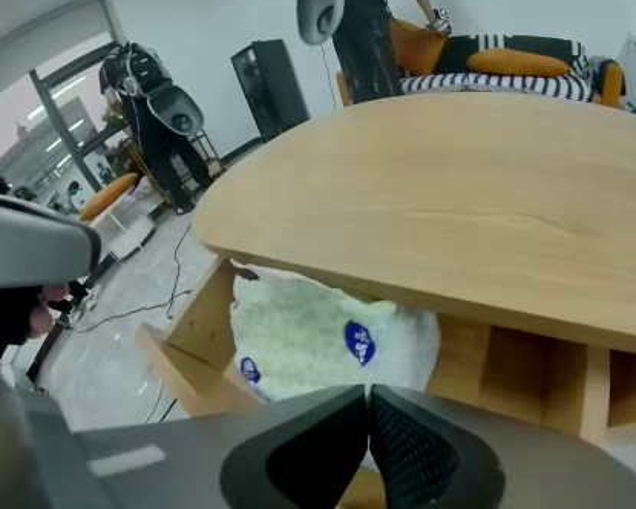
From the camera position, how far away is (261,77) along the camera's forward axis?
6.293 feet

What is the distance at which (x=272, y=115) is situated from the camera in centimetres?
217.8

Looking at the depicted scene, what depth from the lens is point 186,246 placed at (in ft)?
4.751

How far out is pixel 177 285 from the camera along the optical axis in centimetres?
113.9

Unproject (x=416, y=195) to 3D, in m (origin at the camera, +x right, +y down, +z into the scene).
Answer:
(0.066, -0.042, 0.148)

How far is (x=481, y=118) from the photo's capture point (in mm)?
219

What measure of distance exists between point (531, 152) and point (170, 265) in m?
1.622

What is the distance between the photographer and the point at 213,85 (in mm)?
2405

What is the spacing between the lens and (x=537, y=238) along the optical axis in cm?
8.6

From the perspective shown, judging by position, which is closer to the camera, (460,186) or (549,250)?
(549,250)

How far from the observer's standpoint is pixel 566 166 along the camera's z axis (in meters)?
0.111

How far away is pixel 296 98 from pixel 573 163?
2639 millimetres

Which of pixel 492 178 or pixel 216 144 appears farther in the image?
pixel 216 144

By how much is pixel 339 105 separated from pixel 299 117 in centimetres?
44.0

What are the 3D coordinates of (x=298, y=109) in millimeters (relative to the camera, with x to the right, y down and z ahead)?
(-256, -1504, 2270)

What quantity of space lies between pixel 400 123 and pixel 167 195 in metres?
2.581

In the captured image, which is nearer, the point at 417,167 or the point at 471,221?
the point at 471,221
